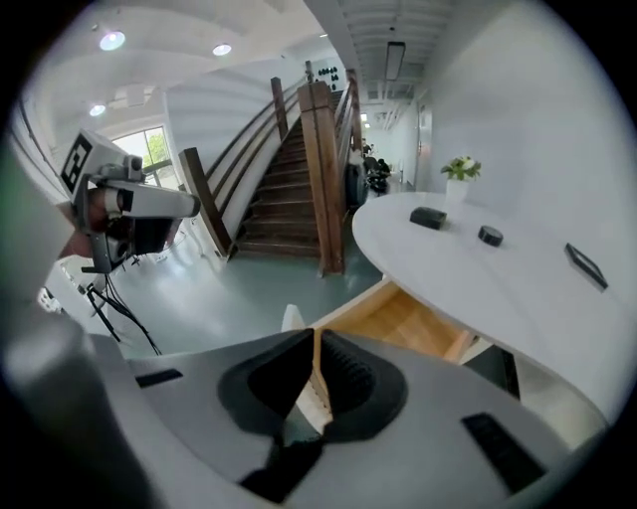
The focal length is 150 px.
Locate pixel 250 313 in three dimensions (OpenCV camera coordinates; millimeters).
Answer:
(-578, 481, 1129)

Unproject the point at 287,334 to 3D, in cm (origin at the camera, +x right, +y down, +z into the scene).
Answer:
(-2.4, 5.7, 9.9)

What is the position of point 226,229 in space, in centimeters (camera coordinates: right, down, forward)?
(-115.7, -33.0, 165.8)

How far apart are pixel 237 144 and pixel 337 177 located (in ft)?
5.82

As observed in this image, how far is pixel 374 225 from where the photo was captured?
0.29 metres

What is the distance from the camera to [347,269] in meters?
1.38

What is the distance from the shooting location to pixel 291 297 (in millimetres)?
1217

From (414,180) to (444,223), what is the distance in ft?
12.89

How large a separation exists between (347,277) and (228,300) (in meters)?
1.13

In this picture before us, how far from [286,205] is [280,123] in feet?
6.41

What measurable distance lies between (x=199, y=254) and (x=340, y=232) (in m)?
2.12

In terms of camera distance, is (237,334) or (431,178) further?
(431,178)

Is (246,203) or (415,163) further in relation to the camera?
(415,163)

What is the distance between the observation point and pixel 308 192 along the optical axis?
180.2 cm

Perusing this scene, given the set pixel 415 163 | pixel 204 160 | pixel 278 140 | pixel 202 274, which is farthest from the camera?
pixel 415 163

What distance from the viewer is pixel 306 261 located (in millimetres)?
1531

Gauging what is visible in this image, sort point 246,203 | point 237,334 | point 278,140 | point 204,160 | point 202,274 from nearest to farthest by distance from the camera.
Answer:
1. point 237,334
2. point 204,160
3. point 202,274
4. point 246,203
5. point 278,140

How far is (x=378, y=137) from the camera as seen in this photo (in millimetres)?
3627

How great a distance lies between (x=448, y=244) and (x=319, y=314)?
101.2 centimetres

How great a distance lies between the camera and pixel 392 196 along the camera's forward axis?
1.376ft

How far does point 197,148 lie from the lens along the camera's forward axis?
1.14 m

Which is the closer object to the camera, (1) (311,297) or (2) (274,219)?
(1) (311,297)

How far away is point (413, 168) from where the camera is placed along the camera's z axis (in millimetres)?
3059
